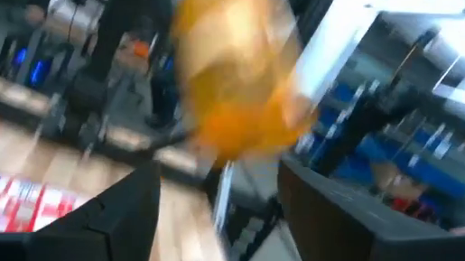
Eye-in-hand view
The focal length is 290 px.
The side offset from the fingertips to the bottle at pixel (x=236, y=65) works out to 0.4 centimeters right.
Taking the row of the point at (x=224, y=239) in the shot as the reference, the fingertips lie above it.
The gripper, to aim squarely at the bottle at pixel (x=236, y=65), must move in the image up.
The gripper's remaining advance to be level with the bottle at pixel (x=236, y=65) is 1.1 centimeters.
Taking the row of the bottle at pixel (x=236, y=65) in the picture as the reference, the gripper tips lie below it.
